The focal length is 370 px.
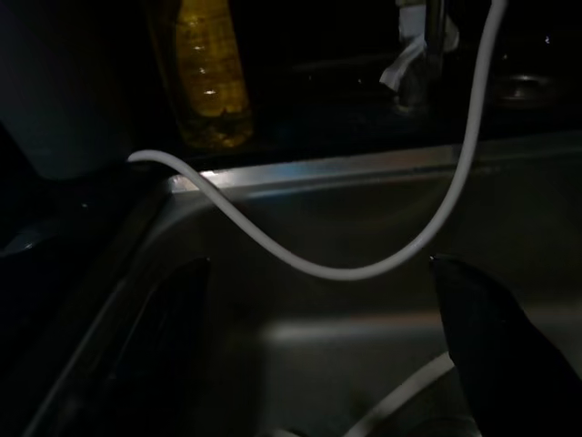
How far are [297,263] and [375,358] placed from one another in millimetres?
160

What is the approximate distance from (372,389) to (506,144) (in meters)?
0.280

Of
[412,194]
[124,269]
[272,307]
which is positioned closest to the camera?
[124,269]

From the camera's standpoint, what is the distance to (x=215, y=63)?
36.7 centimetres

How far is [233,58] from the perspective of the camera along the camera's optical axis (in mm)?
365

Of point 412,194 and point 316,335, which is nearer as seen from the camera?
point 412,194

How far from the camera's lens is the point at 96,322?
25.5 cm

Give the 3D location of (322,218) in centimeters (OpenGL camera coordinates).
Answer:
(3.5, -0.7, -37.6)

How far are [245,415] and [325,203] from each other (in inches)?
9.09

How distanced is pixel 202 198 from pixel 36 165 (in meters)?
0.171

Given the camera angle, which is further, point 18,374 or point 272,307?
point 272,307

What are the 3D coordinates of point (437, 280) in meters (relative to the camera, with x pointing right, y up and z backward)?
(0.042, -0.020, -0.105)

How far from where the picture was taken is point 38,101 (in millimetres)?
332

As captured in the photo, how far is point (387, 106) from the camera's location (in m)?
0.400

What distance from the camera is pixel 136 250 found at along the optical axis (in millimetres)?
315

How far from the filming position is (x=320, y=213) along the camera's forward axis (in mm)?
374

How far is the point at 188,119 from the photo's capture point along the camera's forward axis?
0.400 meters

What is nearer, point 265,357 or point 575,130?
point 575,130

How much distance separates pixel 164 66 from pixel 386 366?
15.59 inches

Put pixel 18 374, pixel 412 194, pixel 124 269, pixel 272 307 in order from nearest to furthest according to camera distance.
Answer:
pixel 18 374 < pixel 124 269 < pixel 412 194 < pixel 272 307

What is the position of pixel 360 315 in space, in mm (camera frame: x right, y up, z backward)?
(85, -121, -432)

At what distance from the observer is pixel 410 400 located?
0.373m

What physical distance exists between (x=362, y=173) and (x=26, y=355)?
0.964 ft
